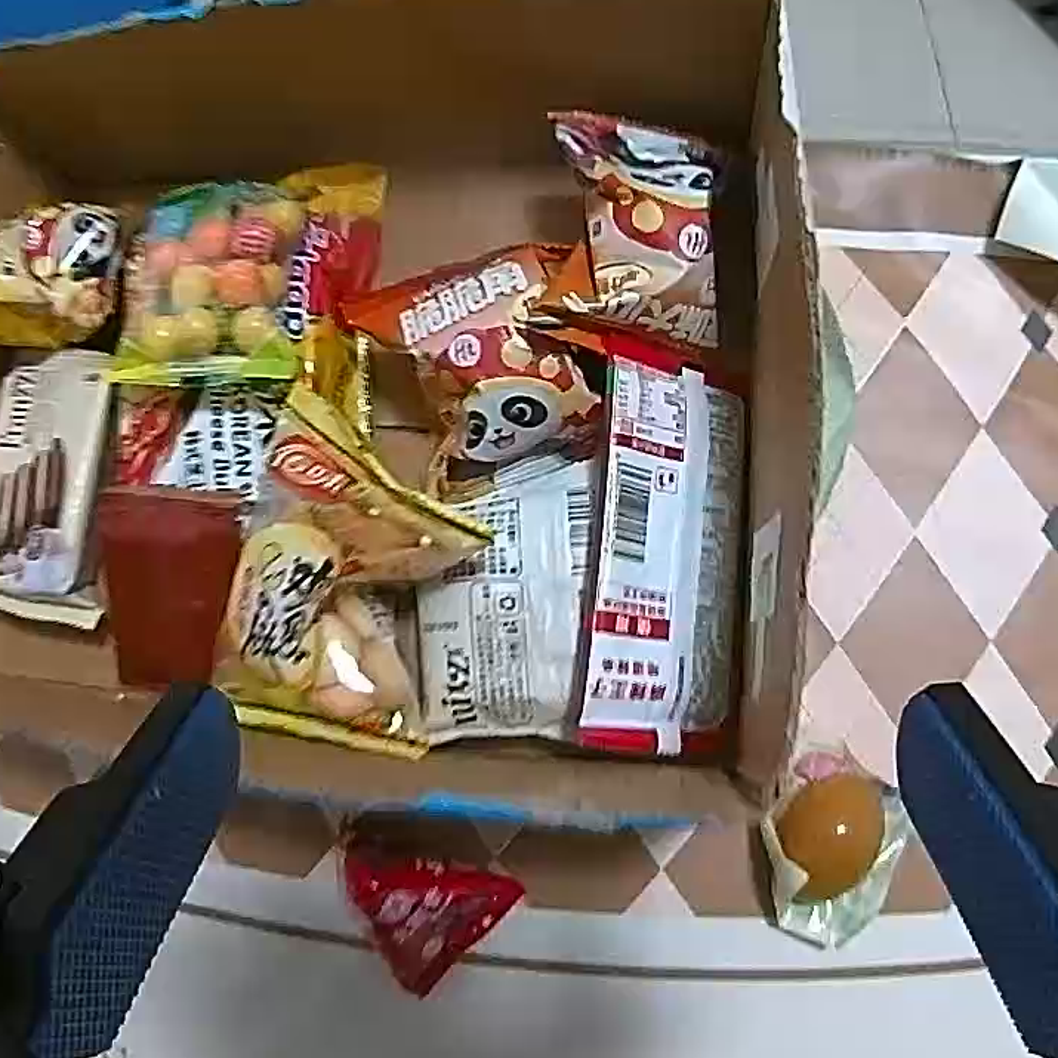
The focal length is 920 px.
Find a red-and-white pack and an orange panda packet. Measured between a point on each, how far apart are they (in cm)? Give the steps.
Red-and-white pack: pixel (657, 696), depth ≈ 27.8 cm
Orange panda packet: pixel (509, 389), depth ≈ 29.4 cm
Gap in the image plane ≈ 10.7 cm
Depth gap = 29.4 − 27.8 = 1.6 cm
Total distance = √(gap in the image plane² + depth gap²) = √(10.7² + 1.6²) = 10.8 cm
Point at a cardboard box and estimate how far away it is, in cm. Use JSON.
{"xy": [435, 82], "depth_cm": 31.6}
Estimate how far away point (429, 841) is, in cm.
30.2
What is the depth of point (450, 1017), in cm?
28.1
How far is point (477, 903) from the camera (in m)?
0.28
